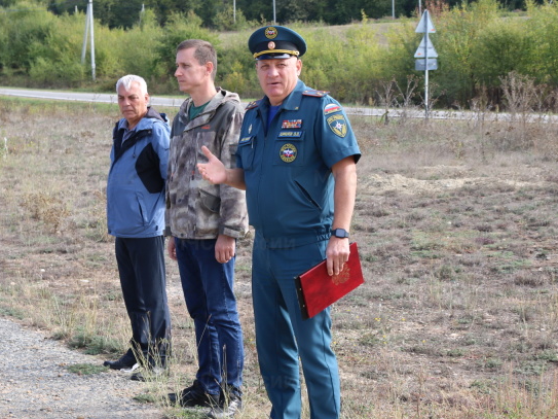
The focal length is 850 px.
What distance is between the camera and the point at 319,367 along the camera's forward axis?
388 cm

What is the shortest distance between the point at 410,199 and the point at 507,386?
8.05 m

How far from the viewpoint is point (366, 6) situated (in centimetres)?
7312

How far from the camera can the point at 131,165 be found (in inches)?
217

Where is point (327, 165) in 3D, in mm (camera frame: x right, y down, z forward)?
(215, -197, 3823)

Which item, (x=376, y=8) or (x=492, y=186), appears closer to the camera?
(x=492, y=186)

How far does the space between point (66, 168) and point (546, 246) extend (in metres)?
9.71

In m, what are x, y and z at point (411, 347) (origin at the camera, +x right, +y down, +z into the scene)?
(1.00, 1.04, 6.45)

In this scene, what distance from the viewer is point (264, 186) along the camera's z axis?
12.8 ft

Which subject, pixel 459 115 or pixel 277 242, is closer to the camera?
pixel 277 242

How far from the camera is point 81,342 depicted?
6272 millimetres

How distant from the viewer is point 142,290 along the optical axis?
18.2ft

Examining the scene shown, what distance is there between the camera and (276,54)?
392 cm

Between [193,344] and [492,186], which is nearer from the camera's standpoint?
[193,344]

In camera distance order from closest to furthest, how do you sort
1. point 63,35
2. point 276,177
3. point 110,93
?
point 276,177 → point 110,93 → point 63,35

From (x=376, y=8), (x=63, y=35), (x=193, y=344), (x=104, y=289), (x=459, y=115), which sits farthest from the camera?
(x=376, y=8)

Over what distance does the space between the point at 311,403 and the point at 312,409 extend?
0.03 m

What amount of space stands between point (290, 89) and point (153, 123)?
178 cm

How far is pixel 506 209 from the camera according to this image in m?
11.6

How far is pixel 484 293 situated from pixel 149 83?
119 feet

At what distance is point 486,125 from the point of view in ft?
60.5

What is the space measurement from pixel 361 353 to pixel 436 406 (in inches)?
53.9

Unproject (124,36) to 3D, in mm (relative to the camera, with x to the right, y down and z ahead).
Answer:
(-8973, -10051, 49531)
